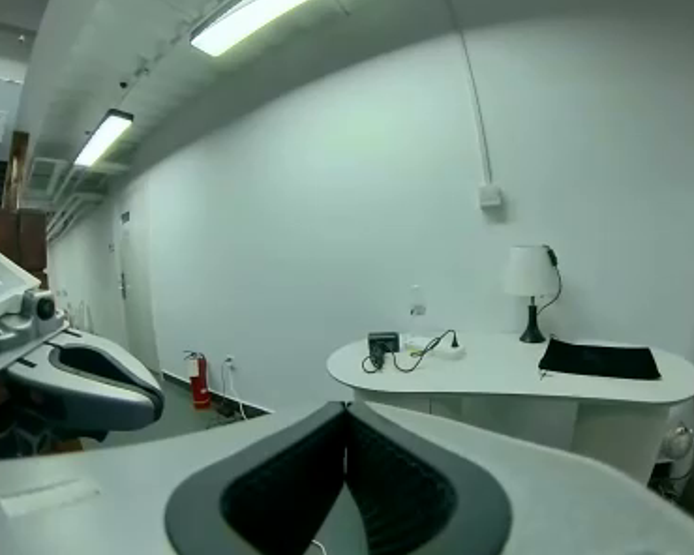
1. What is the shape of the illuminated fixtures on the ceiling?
Long and rectangular
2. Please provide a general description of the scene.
The photo shows an indoor room with pale walls and lit ceiling fixtures. A white table against the wall holds a table lamp, a flat black item and some electrical equipment with cords. A red fire extinguisher stands on the floor near the wall, and part of another machine is visible on the left.
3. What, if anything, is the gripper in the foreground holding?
Nothing
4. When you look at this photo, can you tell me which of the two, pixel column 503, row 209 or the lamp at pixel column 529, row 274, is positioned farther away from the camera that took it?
I'd go with pixel column 503, row 209.
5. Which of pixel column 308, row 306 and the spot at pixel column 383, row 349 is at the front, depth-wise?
Pretty sure it's the spot at pixel column 383, row 349.
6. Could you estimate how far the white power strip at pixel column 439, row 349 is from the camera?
94.0 cm or so.
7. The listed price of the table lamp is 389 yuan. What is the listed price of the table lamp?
The listed price of the table lamp is 389 yuan.
